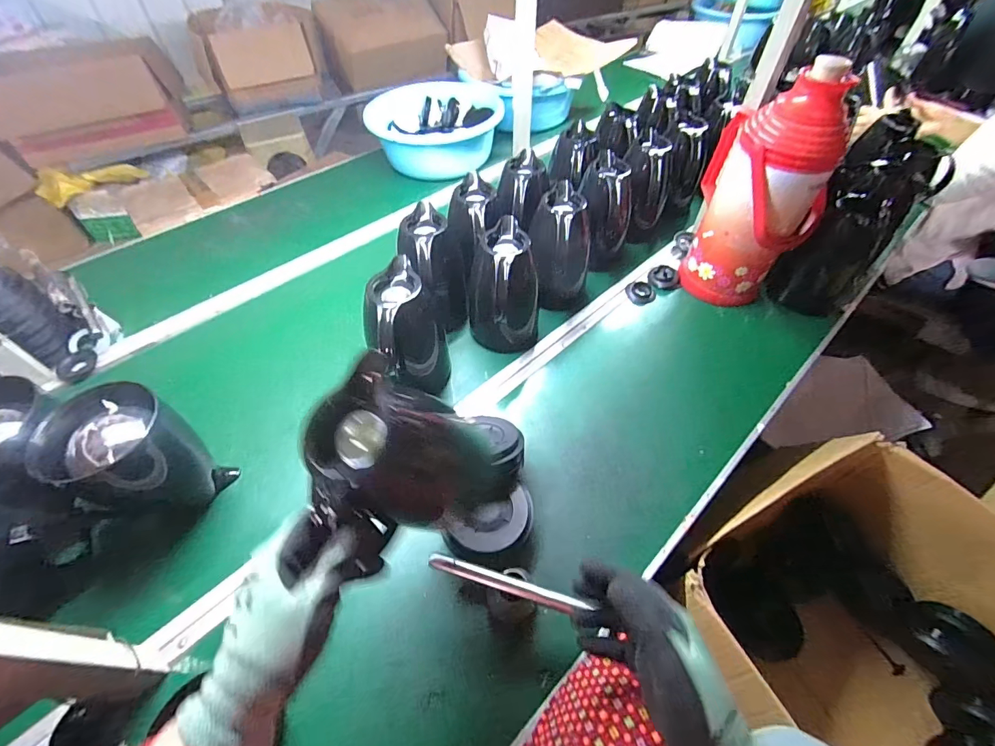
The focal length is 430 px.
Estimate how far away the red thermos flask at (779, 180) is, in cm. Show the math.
Opposite edges: (825, 54), (716, 306)
Real size ~ 49.0 cm
Size in the image = sqrt((825 - 716)**2 + (306 - 54)**2) = 275 px
Distance = focal length * real size / size in the image = 430 * 49.0 / 275 = 76.6 cm
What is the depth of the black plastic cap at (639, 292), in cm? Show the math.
Opposite edges: (626, 293), (656, 293)
Real size ~ 6.3 cm
Size in the image = 656 - 626 = 30 px
Distance = focal length * real size / size in the image = 430 * 6.3 / 30 = 90.3 cm
